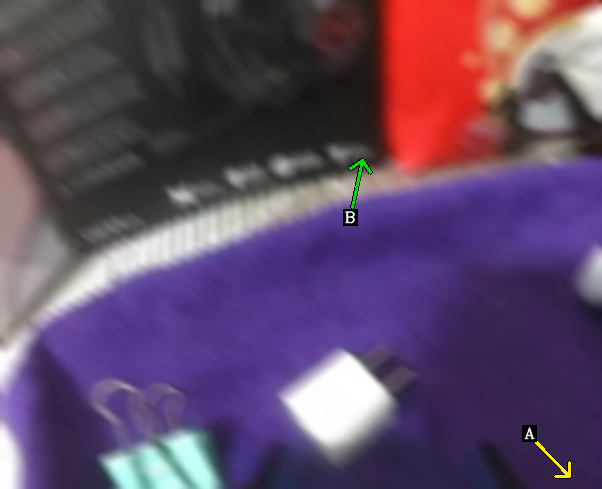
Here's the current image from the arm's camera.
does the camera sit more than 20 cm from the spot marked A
No
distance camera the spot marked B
26.1 cm.
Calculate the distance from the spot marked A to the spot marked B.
Around 21.2 cm.
